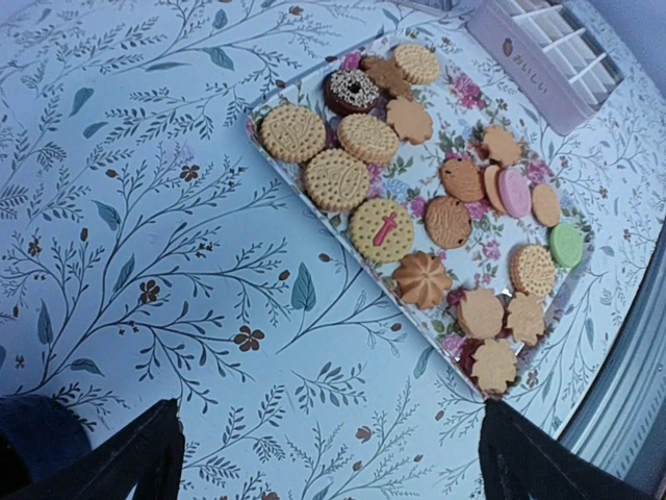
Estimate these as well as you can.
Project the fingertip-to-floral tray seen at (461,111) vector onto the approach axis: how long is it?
0.268 m.
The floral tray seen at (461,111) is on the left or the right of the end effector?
Right.
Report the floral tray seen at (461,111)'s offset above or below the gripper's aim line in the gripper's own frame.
Up: 0.070 m.
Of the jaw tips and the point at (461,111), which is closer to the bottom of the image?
The jaw tips.
